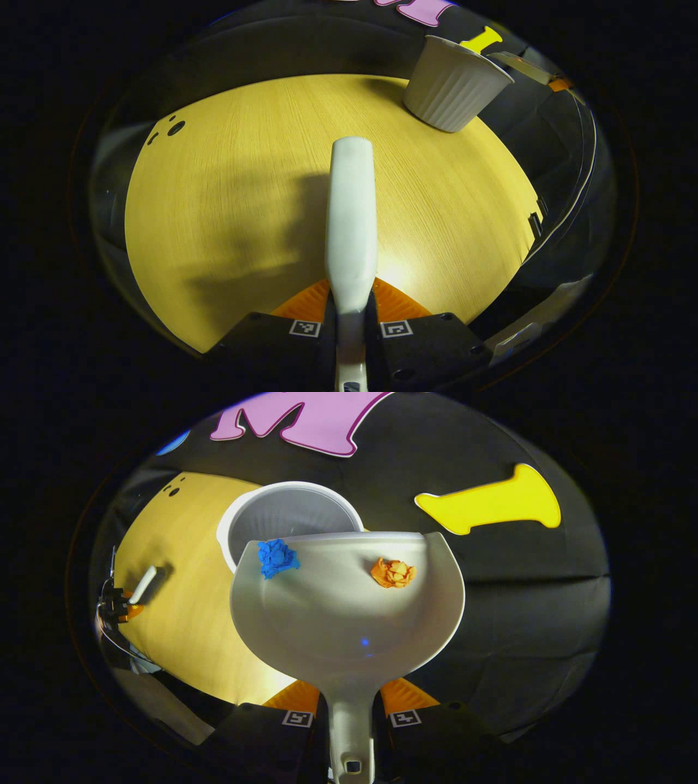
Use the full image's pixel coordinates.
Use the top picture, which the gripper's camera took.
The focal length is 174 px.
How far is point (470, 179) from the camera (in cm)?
28.1
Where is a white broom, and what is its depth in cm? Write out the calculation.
Position in the image: (352, 218)
Opposite edges: (324, 263), (377, 263)
Size in pixels = 377 - 324 = 53 px
Real size ≈ 3.3 cm
Distance from the camera = focal length * real size / size in pixels = 174 * 3.3 / 53 = 10.8 cm
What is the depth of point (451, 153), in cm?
30.0
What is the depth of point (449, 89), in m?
0.215
